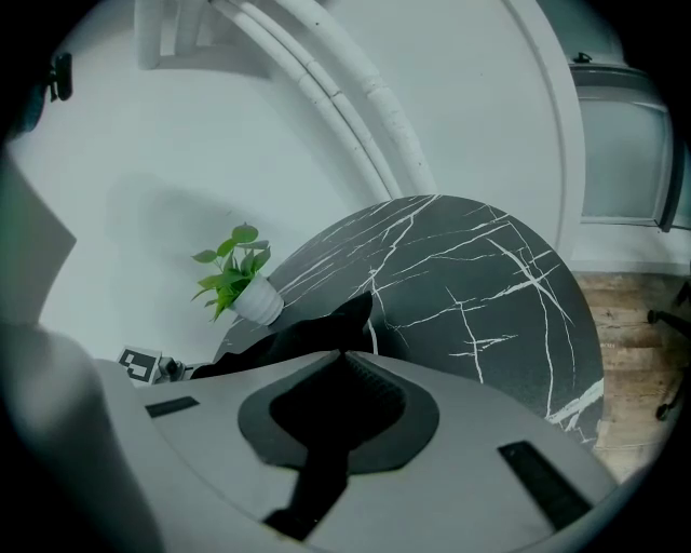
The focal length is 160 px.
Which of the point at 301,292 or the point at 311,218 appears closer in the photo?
the point at 301,292

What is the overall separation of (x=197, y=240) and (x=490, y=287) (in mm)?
771

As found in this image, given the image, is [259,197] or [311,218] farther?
[311,218]

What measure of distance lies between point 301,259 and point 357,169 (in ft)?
1.401

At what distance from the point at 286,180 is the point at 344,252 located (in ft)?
1.804

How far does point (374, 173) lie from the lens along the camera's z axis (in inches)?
22.82

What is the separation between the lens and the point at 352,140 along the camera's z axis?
0.508 m

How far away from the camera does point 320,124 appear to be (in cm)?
63.9

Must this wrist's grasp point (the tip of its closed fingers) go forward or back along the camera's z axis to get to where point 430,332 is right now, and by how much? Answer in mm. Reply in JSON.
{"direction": "forward", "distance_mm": 38}

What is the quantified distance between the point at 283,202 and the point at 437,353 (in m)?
0.757

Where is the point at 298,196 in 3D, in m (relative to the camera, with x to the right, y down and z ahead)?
(-0.218, -0.369, 0.711)

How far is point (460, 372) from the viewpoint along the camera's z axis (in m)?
0.104

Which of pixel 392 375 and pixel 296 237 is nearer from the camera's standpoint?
pixel 392 375

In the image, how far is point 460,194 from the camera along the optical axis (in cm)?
53.2

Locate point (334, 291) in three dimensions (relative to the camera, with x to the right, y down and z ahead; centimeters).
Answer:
(-1.9, 3.0, 29.0)

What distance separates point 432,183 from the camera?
50.5 cm

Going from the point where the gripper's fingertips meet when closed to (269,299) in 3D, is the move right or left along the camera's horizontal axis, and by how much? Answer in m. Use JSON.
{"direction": "left", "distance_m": 0.155}

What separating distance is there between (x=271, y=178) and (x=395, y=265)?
688 mm

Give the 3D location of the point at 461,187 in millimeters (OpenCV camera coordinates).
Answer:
(454, -339, 514)

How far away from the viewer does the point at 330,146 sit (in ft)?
2.337

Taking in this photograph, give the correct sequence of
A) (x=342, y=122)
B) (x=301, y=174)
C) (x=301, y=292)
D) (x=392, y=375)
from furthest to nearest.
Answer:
(x=301, y=174)
(x=342, y=122)
(x=301, y=292)
(x=392, y=375)

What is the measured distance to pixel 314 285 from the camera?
0.348m

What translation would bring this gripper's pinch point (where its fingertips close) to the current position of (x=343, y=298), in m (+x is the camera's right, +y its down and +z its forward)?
(0.005, -0.014, 0.153)

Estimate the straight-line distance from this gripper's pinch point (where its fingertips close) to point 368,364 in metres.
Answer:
0.026

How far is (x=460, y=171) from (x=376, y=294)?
0.619m

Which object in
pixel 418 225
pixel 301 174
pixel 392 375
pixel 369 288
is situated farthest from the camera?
pixel 301 174

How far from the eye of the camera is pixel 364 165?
56.5 cm
